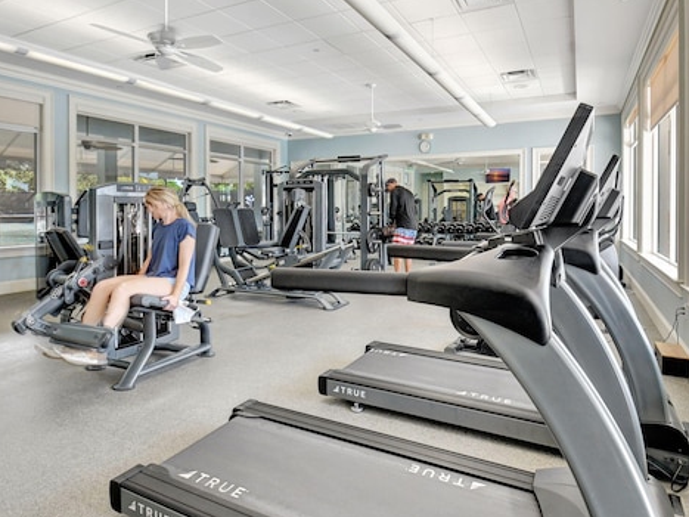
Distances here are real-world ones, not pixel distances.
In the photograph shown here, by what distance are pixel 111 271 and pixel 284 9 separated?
3001 mm

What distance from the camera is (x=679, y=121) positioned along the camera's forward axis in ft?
10.8

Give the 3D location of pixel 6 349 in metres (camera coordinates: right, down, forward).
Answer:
(-2.69, 0.72, 4.18)

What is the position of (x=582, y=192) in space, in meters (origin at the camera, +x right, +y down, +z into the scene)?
(0.54, -0.15, 1.06)

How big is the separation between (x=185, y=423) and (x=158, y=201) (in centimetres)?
150

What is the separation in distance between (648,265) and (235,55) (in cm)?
542

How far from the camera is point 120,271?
3.86 meters

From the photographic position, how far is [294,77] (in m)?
7.20

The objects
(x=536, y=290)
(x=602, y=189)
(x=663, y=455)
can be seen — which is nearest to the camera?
(x=536, y=290)

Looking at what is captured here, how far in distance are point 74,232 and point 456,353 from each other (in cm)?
523

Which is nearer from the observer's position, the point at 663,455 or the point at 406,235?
the point at 663,455

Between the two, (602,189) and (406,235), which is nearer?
(602,189)

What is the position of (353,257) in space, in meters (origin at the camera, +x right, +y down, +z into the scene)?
(0.21, -0.02, 10.35)

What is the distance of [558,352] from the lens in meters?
0.87

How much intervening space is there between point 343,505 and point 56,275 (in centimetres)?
445

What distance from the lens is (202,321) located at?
364cm

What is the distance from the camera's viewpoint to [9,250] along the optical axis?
6.96 m

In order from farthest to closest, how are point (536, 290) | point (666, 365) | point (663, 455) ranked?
point (666, 365), point (663, 455), point (536, 290)

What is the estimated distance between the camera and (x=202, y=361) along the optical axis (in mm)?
3644

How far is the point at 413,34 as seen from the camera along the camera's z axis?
17.8ft

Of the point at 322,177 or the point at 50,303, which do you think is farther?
the point at 322,177

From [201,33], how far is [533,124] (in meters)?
6.72

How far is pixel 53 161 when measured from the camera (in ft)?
23.7
